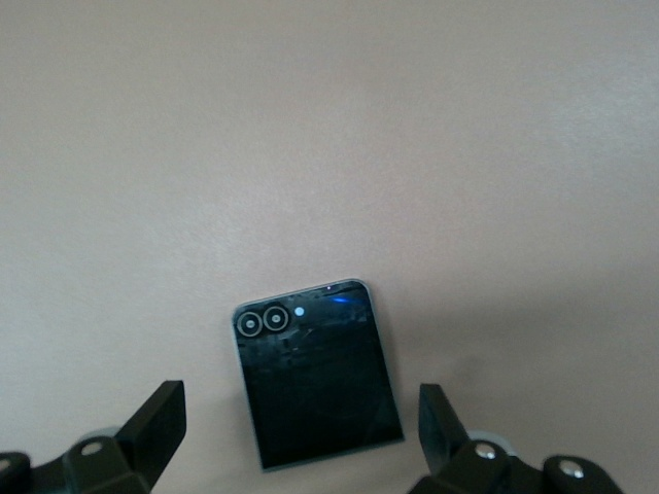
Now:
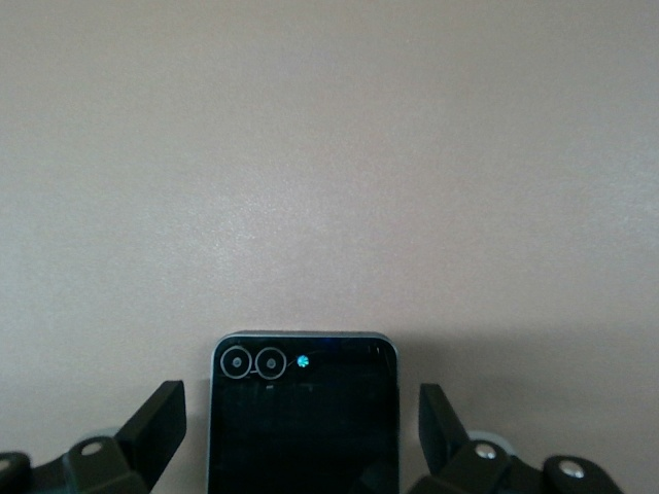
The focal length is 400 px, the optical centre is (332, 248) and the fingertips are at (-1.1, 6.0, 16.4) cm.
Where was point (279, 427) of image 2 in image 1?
[294, 366]
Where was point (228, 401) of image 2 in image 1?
[251, 354]
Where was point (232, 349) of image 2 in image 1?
[244, 315]
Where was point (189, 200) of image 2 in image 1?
[183, 212]
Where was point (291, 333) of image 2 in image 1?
[286, 294]
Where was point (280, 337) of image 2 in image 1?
[278, 297]
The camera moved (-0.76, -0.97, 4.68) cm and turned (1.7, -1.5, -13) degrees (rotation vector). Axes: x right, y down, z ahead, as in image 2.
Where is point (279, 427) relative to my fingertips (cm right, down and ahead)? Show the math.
Same point in image 1: (294, 366)
Lens distortion: small
Corrected for the turn = (294, 366) rotated by (-1.7, 1.5, 13) degrees = (277, 368)
Shift in y = 368 − 427 = -59 px
Pixels from centre = 368 − 248 = 120 px
Depth = (focal length × move down − pixels from centre × move ahead) ÷ shift = (400 × (-0.97) − 120 × 4.68) ÷ (-59) = (-388 − 561.6) ÷ (-59) = -949.6 ÷ (-59) = 16.1 cm
Right of the camera = (x − centre x) × depth ÷ focal length = (279 − 332) × 16.1 ÷ 400 = -2.1 cm
Down from the camera = (y − centre y) × depth ÷ focal length = (427 − 248) × 16.1 ÷ 400 = 7.2 cm
Offset = (right, down, depth) − fingertips = (-2.1, 7.2, 16.1) − (-1.1, 6.0, 16.4) = (-1.0, 1.2, -0.3) cm
Between the fingers? maybe
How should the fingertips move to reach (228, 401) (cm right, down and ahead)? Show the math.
Same point in image 1: (251, 354)
Lens distortion: small
Corrected for the turn = (251, 354) rotated by (-1.7, 1.5, 13) degrees = (238, 346)
Shift in y = 346 − 401 = -55 px
Pixels from centre = 346 − 248 = 98 px
Depth = (focal length × move down − pixels from centre × move ahead) ÷ shift = (400 × (-0.97) − 98 × 4.68) ÷ (-55) = (-388 − 458.64) ÷ (-55) = -846.64 ÷ (-55) = 15.4 cm
Right of the camera = (x − centre x) × depth ÷ focal length = (228 − 332) × 15.4 ÷ 400 = -4.0 cm
Down from the camera = (y − centre y) × depth ÷ focal length = (401 − 248) × 15.4 ÷ 400 = 5.9 cm
Offset = (right, down, depth) − fingertips = (-4.0, 5.9, 15.4) − (-1.1, 6.0, 16.4) = (-2.9, -0.1, -1.0) cm
Between the fingers? maybe
